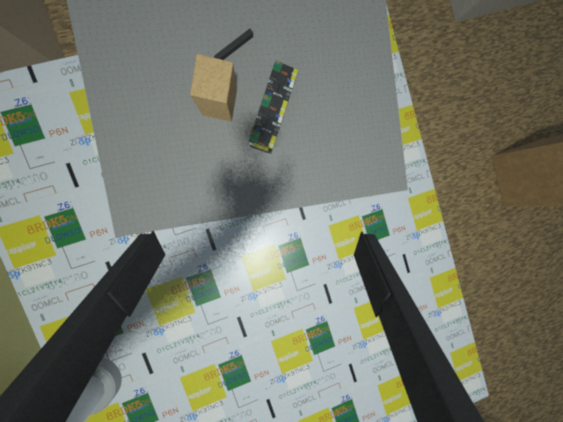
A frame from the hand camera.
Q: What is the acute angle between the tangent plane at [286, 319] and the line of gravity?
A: ~90°
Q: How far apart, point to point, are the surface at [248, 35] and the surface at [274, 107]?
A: ~14.6 centimetres
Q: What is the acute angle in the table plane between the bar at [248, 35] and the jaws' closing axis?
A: ~40°
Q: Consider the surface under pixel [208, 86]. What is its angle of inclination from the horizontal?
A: ~0°
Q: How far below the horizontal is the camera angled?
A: ~82°
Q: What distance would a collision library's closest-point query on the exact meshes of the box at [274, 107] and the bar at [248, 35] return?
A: ~7.2 centimetres
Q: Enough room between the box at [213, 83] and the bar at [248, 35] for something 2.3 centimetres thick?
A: yep
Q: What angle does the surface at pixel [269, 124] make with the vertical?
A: ~90°
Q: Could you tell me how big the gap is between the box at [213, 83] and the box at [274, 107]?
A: ~4.4 centimetres
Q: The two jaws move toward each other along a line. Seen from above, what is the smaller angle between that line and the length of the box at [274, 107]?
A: ~72°
